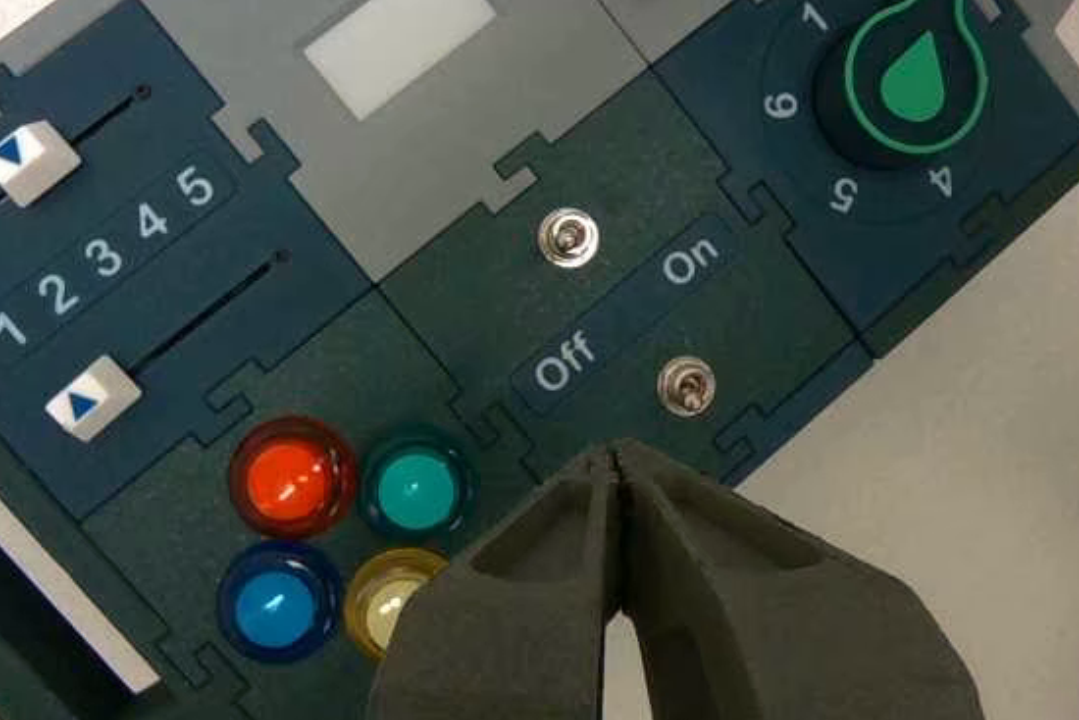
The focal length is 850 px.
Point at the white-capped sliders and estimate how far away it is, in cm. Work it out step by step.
Position in the image: (32, 163)
Opposite edges: (9, 133), (51, 187)
Apparent size = √((51 − 9)² + (187 − 133)²) = 68 px
Physical size ≈ 1.6 cm
Distance = focal length × physical size ÷ apparent size = 850 × 1.6 ÷ 68 = 20.0 cm
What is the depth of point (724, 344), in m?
0.24
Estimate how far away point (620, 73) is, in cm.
23.4
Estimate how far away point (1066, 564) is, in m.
0.35
